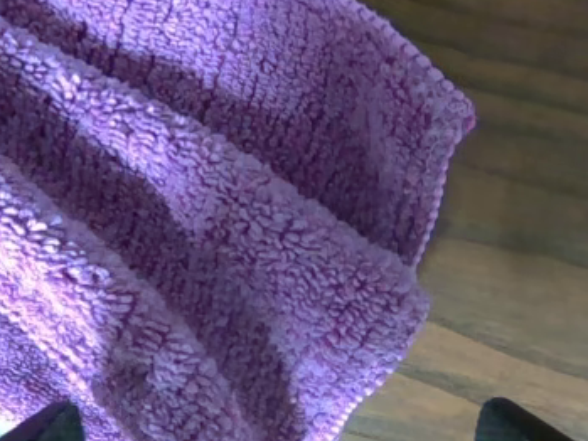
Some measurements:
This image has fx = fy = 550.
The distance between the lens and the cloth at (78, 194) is 10.7 centimeters.
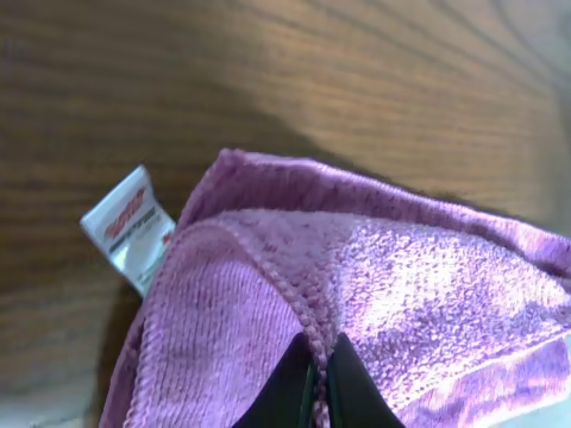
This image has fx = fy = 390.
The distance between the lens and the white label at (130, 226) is 12.0 centimeters.
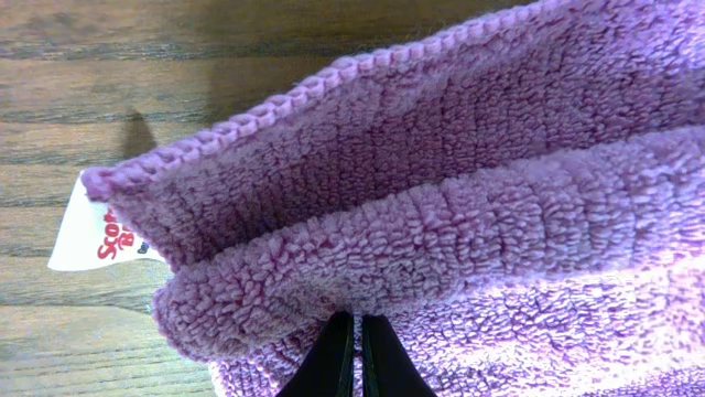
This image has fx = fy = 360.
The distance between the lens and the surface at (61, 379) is 10.3 centimeters.
